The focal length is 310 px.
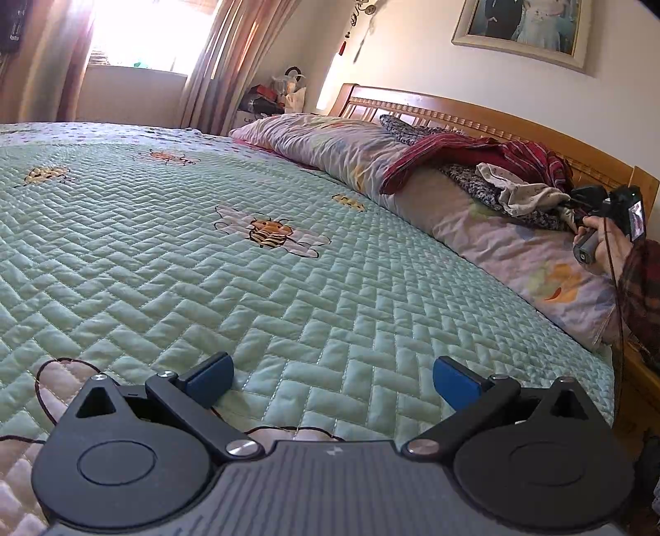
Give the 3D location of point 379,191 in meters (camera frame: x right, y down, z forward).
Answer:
(0.119, -0.243, 0.784)

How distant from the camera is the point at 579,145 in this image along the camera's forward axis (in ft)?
2.402

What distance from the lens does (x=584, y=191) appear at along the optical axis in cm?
39.5

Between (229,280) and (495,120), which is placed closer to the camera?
(229,280)

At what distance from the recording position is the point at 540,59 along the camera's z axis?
863mm

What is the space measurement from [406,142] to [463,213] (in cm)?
33.5

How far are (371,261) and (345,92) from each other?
72.13 inches

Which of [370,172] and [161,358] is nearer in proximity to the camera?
[161,358]

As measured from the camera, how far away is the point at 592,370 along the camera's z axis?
291 mm

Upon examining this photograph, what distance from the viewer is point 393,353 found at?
0.194 m

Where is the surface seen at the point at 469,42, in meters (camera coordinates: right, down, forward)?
(0.712, -1.275, 1.130)

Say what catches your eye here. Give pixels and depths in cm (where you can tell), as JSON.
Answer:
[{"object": "green quilt", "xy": [206, 269], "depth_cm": 21.2}, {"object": "wooden headboard", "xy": [474, 118], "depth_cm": 108.7}, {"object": "long pillow", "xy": [486, 231], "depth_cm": 57.2}, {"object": "plaid sleeve", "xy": [642, 288]}]

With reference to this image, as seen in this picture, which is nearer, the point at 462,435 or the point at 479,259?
the point at 462,435

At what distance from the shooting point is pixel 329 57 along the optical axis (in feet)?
6.511

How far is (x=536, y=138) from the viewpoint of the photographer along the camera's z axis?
877 mm

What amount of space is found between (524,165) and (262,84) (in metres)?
2.274

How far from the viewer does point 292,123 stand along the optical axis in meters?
1.276

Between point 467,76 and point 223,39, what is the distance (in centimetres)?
183.8
